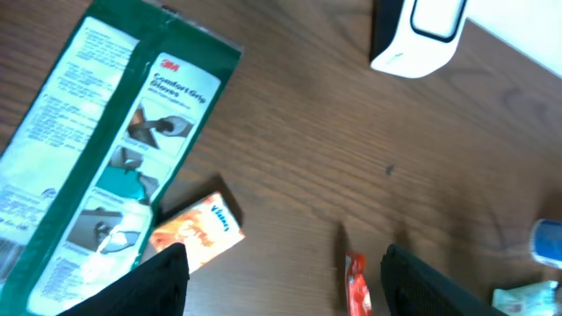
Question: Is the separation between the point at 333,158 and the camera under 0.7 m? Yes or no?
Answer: Yes

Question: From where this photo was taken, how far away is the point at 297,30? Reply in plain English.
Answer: Maybe 0.334 m.

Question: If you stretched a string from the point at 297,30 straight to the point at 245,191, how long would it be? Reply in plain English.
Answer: Around 0.197 m, point to point.

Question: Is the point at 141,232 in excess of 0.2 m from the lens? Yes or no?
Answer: Yes

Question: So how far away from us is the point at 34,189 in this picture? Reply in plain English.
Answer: I'd estimate 0.229 m.

